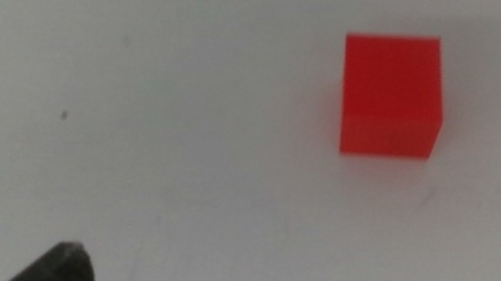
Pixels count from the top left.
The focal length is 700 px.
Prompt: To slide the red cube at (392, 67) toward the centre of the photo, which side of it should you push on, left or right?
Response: right

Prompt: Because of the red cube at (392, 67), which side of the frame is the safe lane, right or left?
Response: left

